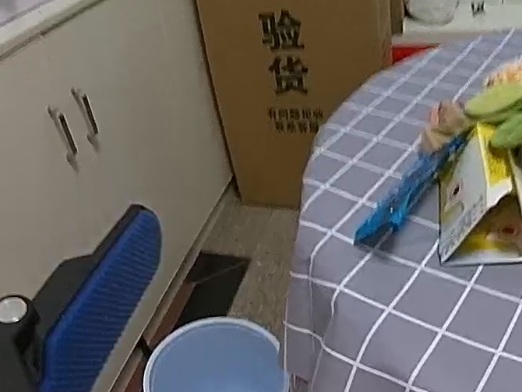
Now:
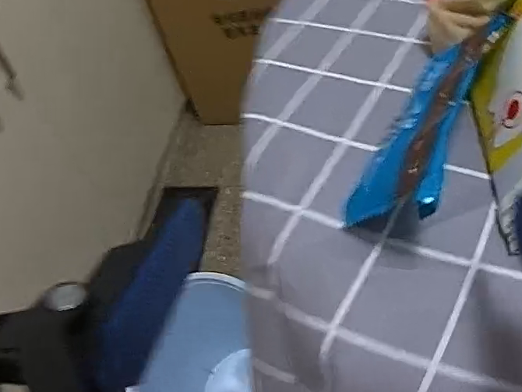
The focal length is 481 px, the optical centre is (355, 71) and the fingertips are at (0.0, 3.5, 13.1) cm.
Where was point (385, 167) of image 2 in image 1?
[377, 214]
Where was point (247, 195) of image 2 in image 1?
[302, 223]
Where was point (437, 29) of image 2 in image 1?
[426, 143]
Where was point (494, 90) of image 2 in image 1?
[450, 180]
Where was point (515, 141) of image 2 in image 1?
[453, 207]
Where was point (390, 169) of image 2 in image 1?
[382, 211]
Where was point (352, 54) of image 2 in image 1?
[373, 153]
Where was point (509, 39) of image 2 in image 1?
[463, 151]
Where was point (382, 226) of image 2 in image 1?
[374, 244]
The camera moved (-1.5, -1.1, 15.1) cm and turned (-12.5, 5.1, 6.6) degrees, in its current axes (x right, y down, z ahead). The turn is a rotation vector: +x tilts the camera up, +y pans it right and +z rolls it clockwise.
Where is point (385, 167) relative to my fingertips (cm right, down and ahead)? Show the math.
In image 1: (377, 214)
Lens distortion: small
Without the rotation = (377, 214) rotated by (12.5, -5.1, -6.6) degrees = (344, 104)
Parallax in y = 104 - 167 = -63 px
Pixels from centre = 104 - 71 = 33 px
Depth = (focal length · move down - pixels from centre · move ahead) / parallax = (481 · (-1.1) - 33 · 15.1) / (-63) = (-529.1 - 498.3) / (-63) = -1027.4 / (-63) = 16.3 cm
Right of the camera = (x - centre x) · depth / focal length = (385 - 355) · 16.3 / 481 = 1.0 cm
Down from the camera = (y - centre y) · depth / focal length = (167 - 71) · 16.3 / 481 = 3.3 cm
From the fingertips = (right, down, depth) - fingertips = (1.0, 3.3, 16.3) - (0.0, 3.5, 13.1) = (1.0, -0.2, 3.2) cm
Between the fingers? no
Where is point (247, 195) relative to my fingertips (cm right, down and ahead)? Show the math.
In image 1: (302, 223)
Lens distortion: small
Without the rotation = (302, 223) rotated by (12.5, -5.1, -6.6) degrees = (273, 122)
Parallax in y = 122 - 195 = -73 px
Pixels from centre = 122 - 71 = 51 px
Depth = (focal length · move down - pixels from centre · move ahead) / parallax = (481 · (-1.1) - 51 · 15.1) / (-73) = (-529.1 - 770.1) / (-73) = -1299.2 / (-73) = 17.8 cm
Right of the camera ≈ -4.2 cm
Down from the camera ≈ 4.8 cm
From the fingertips = (right, down, depth) - fingertips = (-4.2, 4.8, 17.8) - (0.0, 3.5, 13.1) = (-4.2, 1.3, 4.7) cm
Between the fingers? no
